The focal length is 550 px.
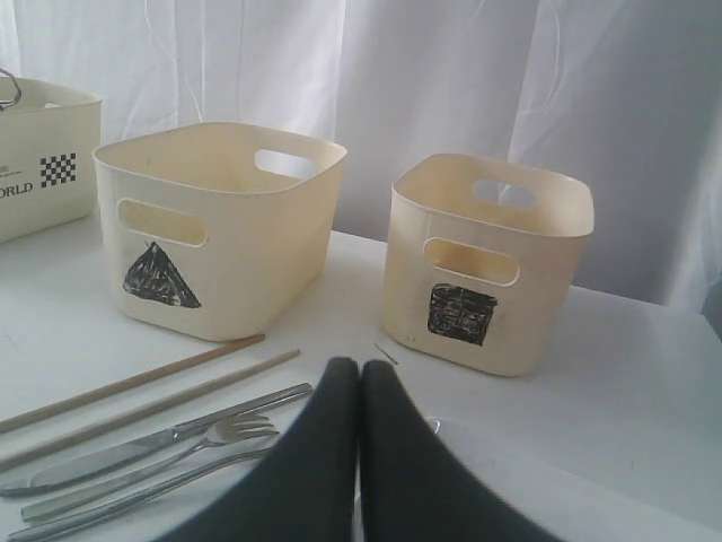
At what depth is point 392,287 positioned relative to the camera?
0.54 metres

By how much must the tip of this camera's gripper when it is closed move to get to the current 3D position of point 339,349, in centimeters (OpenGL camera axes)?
(-2.1, -6.6, -42.0)

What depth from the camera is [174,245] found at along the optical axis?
47.2cm

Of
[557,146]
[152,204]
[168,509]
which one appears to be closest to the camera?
[168,509]

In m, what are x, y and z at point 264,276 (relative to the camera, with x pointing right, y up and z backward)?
(-0.086, -0.026, -0.507)

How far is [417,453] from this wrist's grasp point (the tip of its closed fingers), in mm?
45

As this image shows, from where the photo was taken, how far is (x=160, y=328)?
533 millimetres

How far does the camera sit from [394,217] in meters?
0.52

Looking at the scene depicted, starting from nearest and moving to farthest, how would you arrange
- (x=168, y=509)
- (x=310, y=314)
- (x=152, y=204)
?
(x=168, y=509), (x=152, y=204), (x=310, y=314)

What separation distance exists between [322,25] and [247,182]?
0.791 ft

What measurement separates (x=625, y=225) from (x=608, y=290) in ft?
0.34

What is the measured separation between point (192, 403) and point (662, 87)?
0.64m

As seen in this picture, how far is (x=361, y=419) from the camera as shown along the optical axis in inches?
3.53

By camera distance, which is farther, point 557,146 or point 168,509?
point 557,146

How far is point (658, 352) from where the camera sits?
2.035 ft

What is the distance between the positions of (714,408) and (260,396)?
427mm

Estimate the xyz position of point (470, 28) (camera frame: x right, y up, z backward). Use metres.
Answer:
(0.143, 0.279, -0.714)

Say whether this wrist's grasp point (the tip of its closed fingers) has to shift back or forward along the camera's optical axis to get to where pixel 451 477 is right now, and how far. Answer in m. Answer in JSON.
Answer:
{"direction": "back", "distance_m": 0.051}

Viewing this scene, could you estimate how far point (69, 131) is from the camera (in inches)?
25.24

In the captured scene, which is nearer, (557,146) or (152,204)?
(152,204)

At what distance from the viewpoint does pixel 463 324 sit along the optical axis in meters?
0.51

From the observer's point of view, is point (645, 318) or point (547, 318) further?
point (645, 318)

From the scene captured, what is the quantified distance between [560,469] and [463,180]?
378mm

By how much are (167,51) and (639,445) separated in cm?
80.4

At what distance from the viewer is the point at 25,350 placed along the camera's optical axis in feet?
1.56

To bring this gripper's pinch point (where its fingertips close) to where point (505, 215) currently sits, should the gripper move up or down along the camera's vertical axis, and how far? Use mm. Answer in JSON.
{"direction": "up", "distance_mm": 75}

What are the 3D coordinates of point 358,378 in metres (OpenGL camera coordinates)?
(0.000, -0.024, -0.102)
